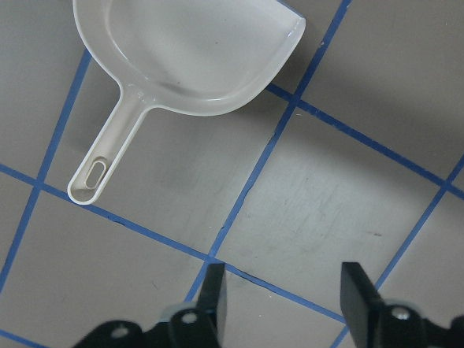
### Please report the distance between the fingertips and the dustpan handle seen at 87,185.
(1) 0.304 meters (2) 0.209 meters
(1)

